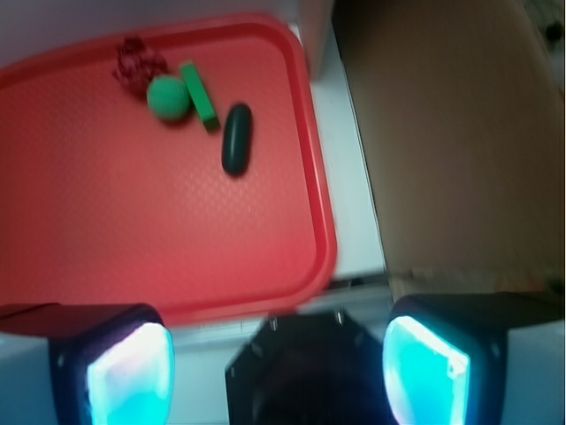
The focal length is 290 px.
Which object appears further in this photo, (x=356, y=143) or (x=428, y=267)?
(x=356, y=143)

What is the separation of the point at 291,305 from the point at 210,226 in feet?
0.37

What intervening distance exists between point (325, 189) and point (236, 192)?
0.09 meters

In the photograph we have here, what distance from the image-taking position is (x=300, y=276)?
296 mm

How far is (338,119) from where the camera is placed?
312 mm

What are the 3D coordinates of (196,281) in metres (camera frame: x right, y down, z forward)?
(-0.073, 0.065, 0.293)

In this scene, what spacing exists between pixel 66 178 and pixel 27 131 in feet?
0.26

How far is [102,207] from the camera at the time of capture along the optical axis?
0.983ft

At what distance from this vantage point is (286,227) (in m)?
0.30

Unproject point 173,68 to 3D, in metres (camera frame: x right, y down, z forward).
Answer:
(-0.105, -0.163, 0.314)

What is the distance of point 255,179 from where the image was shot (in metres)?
0.30

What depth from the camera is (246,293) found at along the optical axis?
0.29 m

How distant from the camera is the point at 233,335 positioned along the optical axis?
0.949 ft

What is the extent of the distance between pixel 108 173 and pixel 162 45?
0.15 m

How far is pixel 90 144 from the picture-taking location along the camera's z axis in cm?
30.6

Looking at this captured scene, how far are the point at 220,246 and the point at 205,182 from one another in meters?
0.07

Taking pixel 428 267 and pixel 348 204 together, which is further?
pixel 348 204

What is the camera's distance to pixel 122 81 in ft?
0.95

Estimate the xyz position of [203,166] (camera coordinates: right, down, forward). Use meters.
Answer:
(-0.068, -0.053, 0.305)

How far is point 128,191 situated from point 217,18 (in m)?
0.21

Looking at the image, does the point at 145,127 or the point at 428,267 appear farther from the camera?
the point at 145,127
